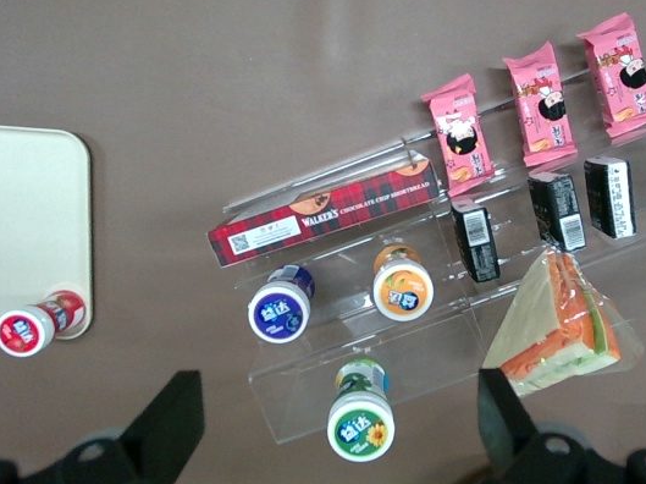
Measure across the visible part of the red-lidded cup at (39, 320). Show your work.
True span ≈ 4.6 cm
Opposite edges: (33, 305), (49, 342)
Span in the image = √((49 − 33)² + (342 − 305)²) = 40 px
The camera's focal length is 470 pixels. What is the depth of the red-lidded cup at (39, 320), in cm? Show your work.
Distance from the camera = focal length × true span / span in the image = 470 × 4.6 / 40 = 54.0 cm
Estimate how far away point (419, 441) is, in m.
0.64
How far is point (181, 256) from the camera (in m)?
0.60
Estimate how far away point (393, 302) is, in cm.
43.0
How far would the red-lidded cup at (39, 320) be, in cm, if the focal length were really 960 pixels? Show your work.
Distance from the camera = focal length × true span / span in the image = 960 × 4.6 / 40 = 110.4 cm
